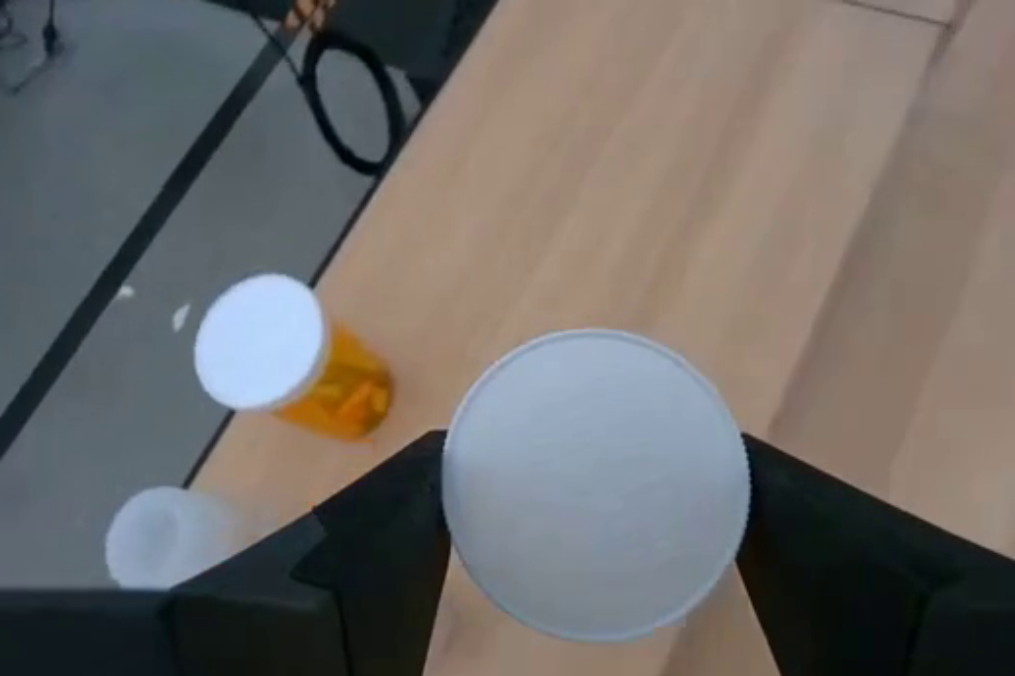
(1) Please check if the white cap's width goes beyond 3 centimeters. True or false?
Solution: True
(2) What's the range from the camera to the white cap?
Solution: It's roughly 8.8 centimeters from the lens.
